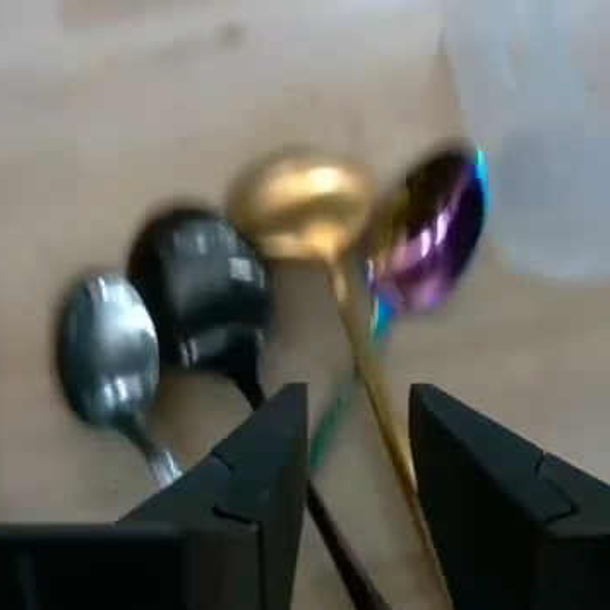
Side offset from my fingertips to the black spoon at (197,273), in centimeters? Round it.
5 cm left
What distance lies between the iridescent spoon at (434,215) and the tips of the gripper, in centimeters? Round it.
approx. 9 cm
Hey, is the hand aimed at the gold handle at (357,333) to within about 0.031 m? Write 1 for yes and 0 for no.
1
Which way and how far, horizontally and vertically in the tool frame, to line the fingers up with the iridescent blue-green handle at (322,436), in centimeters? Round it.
1 cm left, then 4 cm down
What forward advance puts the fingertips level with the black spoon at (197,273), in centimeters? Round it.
approx. 7 cm
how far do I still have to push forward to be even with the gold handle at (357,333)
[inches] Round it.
approx. 3 in
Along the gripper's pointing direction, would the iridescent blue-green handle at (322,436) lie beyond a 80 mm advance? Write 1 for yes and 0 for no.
0
